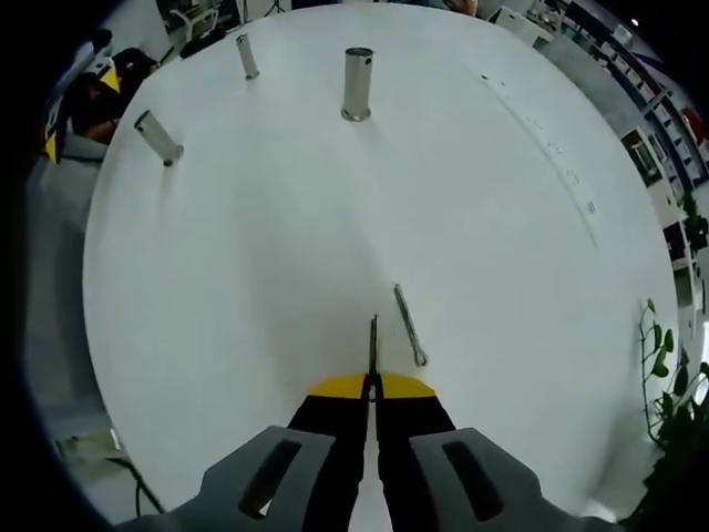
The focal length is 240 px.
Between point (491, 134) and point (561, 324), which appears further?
point (491, 134)

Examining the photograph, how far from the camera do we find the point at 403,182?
0.514 feet

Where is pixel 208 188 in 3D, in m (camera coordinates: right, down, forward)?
(-0.123, -0.064, 0.147)

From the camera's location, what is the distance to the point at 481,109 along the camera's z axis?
190 millimetres

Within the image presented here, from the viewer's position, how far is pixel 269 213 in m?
0.14

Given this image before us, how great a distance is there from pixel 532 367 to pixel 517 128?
0.25 m

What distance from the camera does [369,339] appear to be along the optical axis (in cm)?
13.2

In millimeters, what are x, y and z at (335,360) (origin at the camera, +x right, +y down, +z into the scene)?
(-18, 52, 128)

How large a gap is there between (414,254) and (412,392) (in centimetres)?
8.5

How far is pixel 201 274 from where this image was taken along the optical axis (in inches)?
5.21

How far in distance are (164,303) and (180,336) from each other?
0.03m

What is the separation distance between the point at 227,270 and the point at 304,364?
7.7 cm

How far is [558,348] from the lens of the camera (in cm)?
13.7

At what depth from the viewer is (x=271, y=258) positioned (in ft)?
0.45

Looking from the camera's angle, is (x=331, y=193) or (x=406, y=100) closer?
(x=331, y=193)

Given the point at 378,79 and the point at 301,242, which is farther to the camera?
the point at 378,79

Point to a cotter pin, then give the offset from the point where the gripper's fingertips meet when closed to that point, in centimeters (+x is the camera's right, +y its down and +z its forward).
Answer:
(372, 343), offset (0.0, -2.0, 0.6)

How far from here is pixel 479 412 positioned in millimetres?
124
